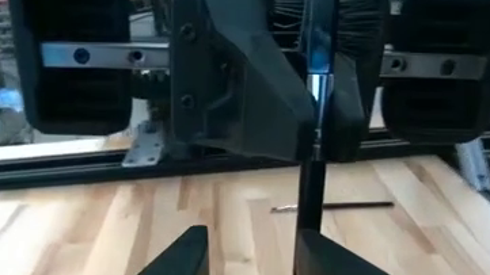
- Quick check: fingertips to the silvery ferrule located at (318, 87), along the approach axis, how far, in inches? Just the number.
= 0.6
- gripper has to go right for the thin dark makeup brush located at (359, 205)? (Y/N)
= Y
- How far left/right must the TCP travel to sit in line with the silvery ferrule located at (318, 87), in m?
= 0.015 to the right
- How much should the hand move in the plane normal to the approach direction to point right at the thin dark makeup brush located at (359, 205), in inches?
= 6.1 to the right, then 6.3 down
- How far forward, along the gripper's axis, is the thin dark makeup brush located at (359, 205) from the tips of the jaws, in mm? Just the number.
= 376
